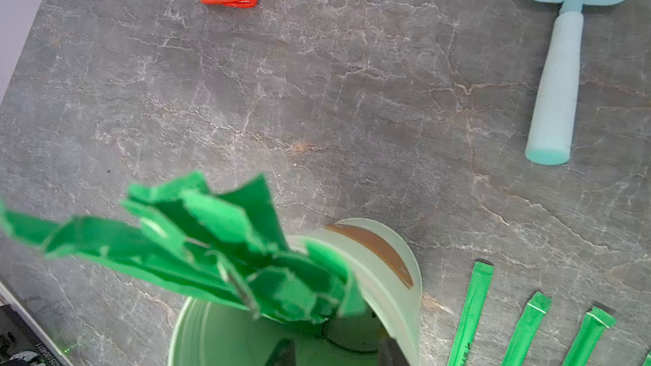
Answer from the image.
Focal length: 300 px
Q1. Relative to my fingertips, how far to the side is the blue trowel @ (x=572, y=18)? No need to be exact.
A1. 0.17 m right

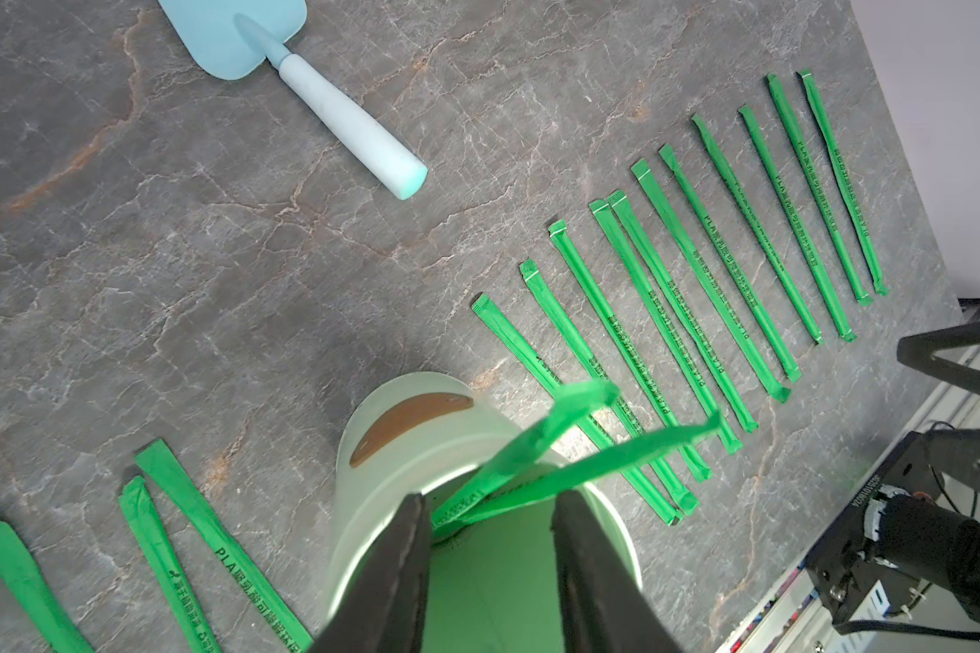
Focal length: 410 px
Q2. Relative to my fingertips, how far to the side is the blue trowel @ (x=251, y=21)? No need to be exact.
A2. 0.14 m left

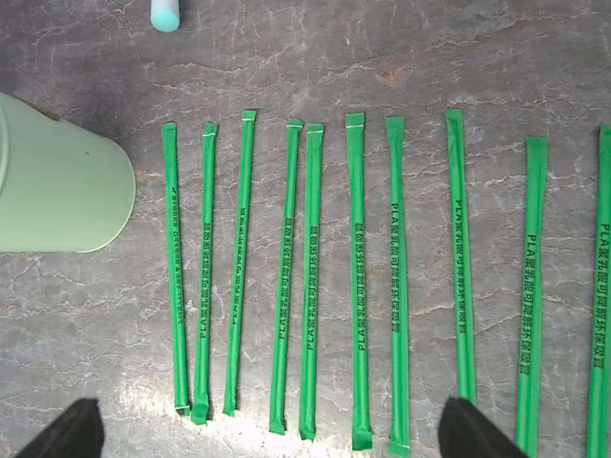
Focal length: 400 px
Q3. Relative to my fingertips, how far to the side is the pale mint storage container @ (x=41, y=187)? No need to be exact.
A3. 0.16 m left

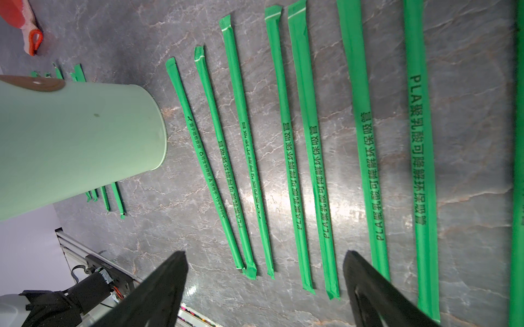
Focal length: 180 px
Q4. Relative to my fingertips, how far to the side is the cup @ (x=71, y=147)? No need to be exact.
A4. 0.16 m left

